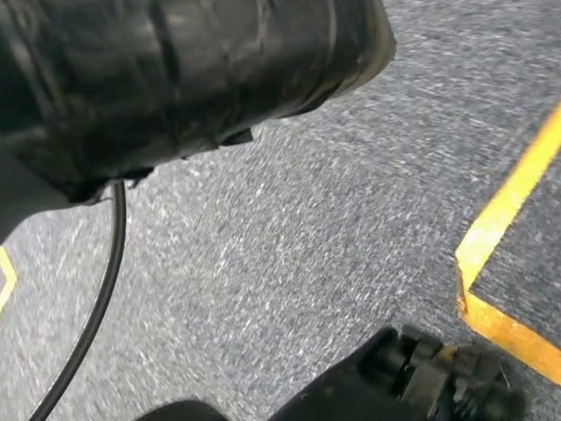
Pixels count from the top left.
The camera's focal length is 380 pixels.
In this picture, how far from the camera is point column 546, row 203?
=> 236 mm
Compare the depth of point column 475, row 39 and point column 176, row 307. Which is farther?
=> Point column 176, row 307
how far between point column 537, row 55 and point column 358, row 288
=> 198 mm
